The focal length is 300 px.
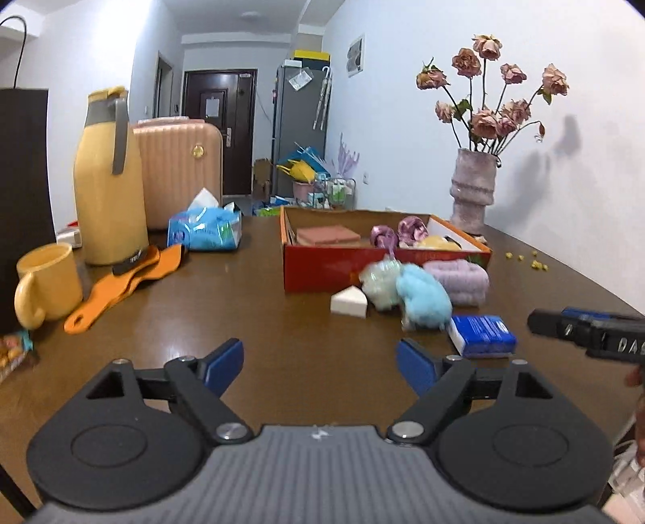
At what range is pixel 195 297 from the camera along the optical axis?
377 mm

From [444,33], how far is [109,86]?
2705 millimetres

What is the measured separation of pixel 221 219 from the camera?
20.63 inches

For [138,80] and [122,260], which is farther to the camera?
[138,80]

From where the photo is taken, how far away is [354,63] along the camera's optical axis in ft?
6.789

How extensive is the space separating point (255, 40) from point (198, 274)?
4751 millimetres

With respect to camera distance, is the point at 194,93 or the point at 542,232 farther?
the point at 194,93

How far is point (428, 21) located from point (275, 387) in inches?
67.75

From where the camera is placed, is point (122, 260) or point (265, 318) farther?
point (122, 260)

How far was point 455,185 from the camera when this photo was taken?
78.0 cm

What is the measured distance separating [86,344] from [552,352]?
0.570 metres

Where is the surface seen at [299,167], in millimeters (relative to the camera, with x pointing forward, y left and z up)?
(2766, 210, 973)

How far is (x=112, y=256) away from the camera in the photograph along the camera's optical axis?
43.7 cm

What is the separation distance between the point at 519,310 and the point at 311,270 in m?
0.331

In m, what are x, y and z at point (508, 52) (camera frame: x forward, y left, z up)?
(0.692, -0.659, 0.761)

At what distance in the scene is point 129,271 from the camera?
0.409m

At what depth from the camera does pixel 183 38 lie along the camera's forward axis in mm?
3204

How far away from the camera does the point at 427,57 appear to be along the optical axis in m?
1.189

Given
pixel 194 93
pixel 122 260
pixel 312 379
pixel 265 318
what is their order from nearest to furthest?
pixel 312 379 → pixel 265 318 → pixel 122 260 → pixel 194 93

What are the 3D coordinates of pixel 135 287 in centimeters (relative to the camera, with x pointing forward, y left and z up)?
(38.1, 27.2, -2.7)

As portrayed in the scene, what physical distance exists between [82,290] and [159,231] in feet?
0.917

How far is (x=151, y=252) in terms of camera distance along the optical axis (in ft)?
1.541

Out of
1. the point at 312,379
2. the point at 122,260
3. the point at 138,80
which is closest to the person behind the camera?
the point at 312,379
